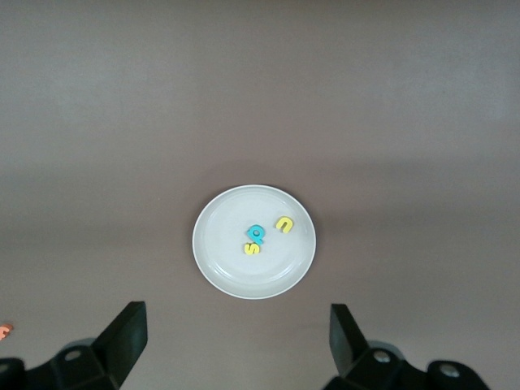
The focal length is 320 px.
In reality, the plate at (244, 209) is 200 millimeters wide.
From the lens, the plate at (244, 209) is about 513 millimeters away.
